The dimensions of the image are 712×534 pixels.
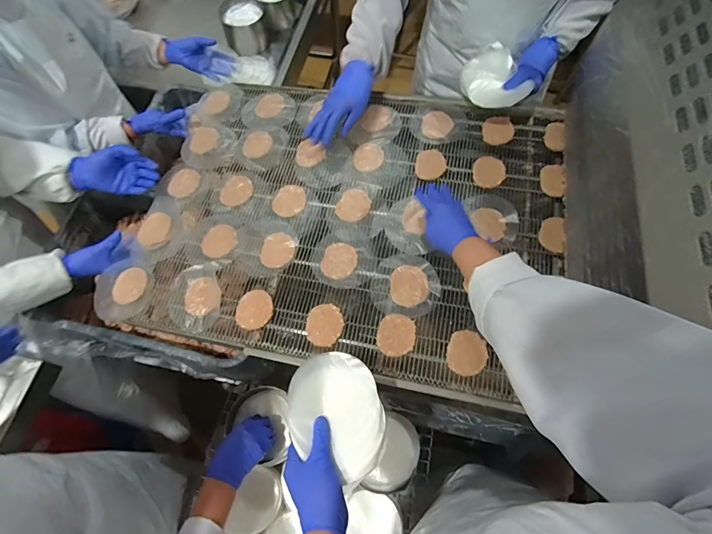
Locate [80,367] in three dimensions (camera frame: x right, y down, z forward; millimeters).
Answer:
(-652, 237, 900)

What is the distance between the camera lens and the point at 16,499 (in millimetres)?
462

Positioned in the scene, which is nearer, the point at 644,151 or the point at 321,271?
the point at 644,151

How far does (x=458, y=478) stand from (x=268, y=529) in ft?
1.276

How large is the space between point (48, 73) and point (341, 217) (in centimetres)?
71.7

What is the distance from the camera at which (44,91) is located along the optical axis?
0.816m

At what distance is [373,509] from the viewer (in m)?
0.764

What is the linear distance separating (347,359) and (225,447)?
13.04 inches

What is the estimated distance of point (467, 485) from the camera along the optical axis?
2.331ft

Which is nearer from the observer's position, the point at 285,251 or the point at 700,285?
the point at 700,285

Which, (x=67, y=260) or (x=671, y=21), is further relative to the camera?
(x=67, y=260)

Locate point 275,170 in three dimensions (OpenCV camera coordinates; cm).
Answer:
(-17.1, -20.4, 80.4)

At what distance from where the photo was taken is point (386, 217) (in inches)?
29.05

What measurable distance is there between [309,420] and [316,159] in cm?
52.7

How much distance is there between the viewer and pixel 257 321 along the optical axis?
667 mm

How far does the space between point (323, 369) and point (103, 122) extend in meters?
0.803

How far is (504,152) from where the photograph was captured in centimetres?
76.4

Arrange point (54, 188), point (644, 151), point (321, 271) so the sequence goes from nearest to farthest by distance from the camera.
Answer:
point (644, 151), point (321, 271), point (54, 188)

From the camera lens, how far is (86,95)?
90.8cm

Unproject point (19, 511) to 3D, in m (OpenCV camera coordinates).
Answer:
(-0.398, 0.288, 0.450)

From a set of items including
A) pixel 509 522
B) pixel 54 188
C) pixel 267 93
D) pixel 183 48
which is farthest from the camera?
pixel 183 48

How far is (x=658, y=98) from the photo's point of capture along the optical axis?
19.45 inches

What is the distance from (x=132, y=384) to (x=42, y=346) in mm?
231
